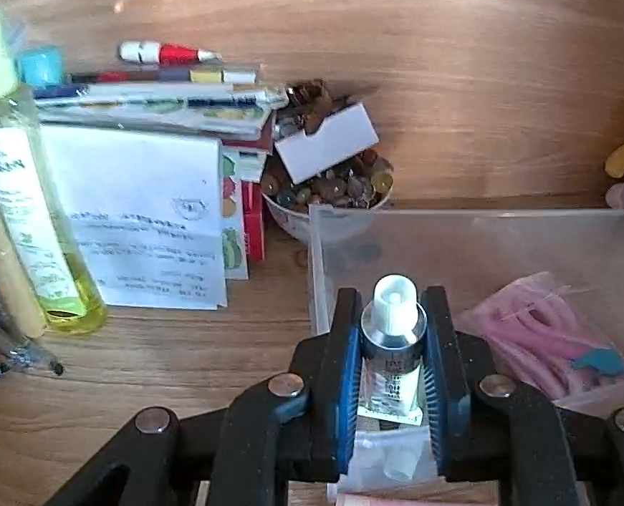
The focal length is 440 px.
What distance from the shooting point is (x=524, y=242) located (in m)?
0.297

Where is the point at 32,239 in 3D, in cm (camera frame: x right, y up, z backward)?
(-16.8, 0.2, -22.4)

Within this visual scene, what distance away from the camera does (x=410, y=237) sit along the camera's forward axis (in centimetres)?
29.0

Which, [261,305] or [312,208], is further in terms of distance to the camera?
[261,305]

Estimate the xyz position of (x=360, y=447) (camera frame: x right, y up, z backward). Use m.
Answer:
(0.016, -0.076, -0.159)

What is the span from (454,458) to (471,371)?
2.2 centimetres

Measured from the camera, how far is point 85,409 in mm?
237

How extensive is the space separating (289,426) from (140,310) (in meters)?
0.262

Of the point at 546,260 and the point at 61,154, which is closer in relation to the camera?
the point at 61,154

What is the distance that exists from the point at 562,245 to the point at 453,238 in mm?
97

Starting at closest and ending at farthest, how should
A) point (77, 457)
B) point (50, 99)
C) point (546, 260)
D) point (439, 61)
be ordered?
1. point (77, 457)
2. point (50, 99)
3. point (546, 260)
4. point (439, 61)

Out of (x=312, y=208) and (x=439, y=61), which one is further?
(x=439, y=61)

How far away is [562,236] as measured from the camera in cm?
29.7

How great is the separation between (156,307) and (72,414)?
105mm

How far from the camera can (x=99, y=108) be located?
239 millimetres

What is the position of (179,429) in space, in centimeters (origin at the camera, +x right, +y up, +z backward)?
(-2.6, -3.3, -7.5)

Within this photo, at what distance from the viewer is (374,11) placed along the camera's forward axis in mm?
320

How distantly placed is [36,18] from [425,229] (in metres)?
0.374

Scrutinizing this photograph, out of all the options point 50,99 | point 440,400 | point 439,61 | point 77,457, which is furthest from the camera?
point 439,61

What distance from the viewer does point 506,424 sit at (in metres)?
0.066

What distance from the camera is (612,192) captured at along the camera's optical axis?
15.02 inches

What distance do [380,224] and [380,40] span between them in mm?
168

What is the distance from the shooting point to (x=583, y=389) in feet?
0.710
